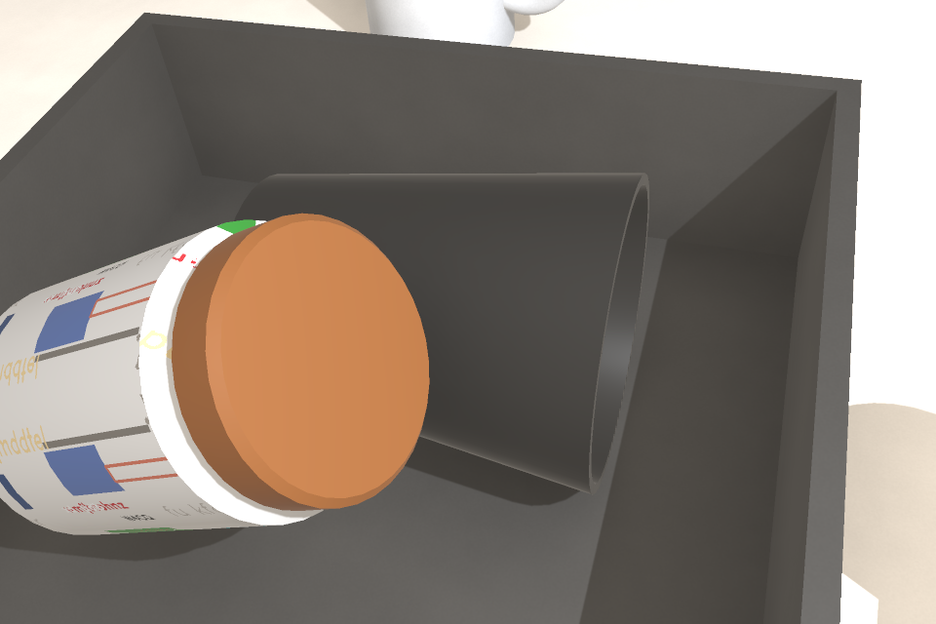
Question: Which lies at a shorter distance from the camera: pixel (809, 198) or the cup at (505, 299)?
Answer: The cup at (505, 299).

Question: Which is further into the scene, the jar at (213, 383) or pixel (186, 618)?
Answer: Pixel (186, 618).

Question: How far does pixel (188, 195) lie from the point of view of this shot (centimetres)? Roughly is fine.
Answer: 41 cm.

Question: How far back from the lens is pixel (37, 395) (centimetres)? Roughly is fine.
Answer: 22 cm.

